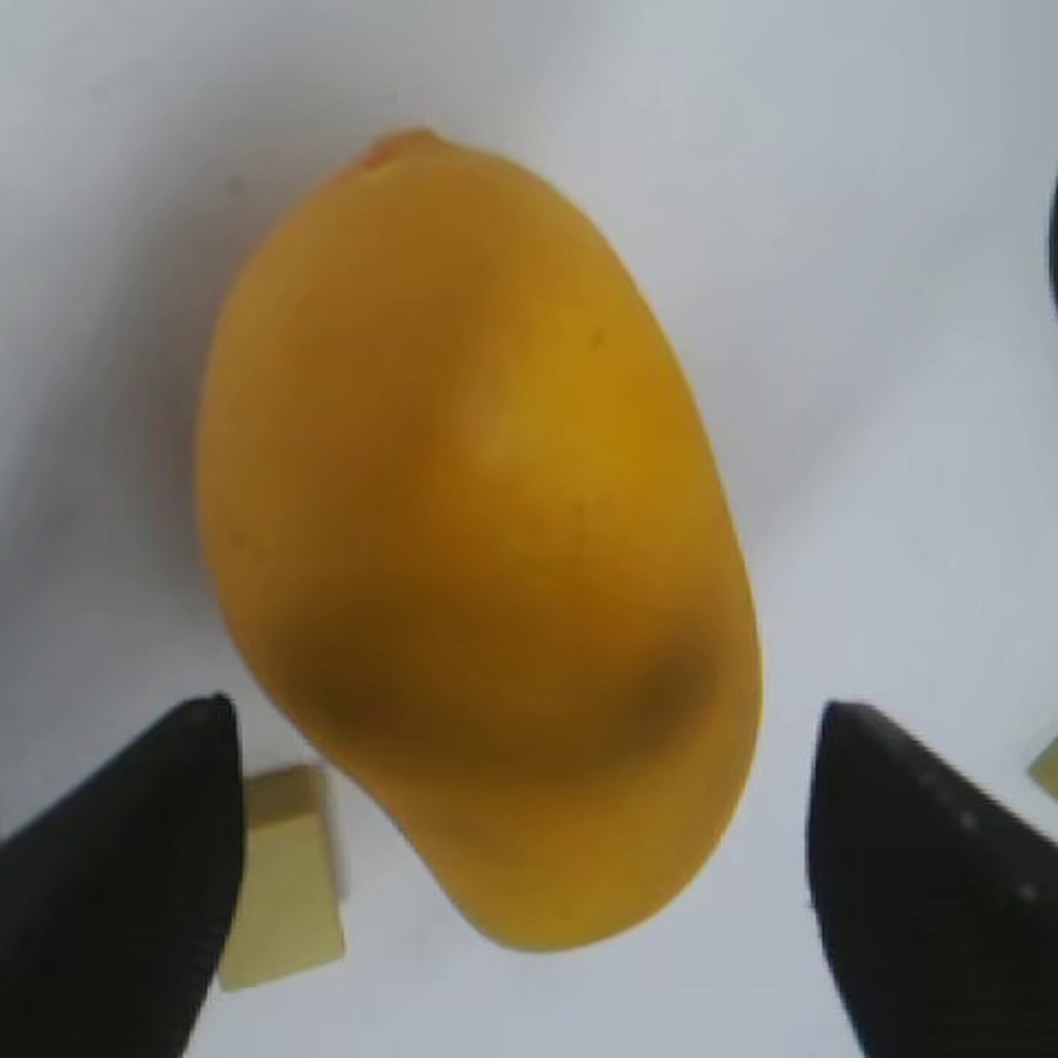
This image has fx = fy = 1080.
| distance from camera to the yellow mango | 11.2 centimeters |
| the yellow mango max extent | 10.1 centimeters |
| the yellow mango width across | 6.0 centimeters |
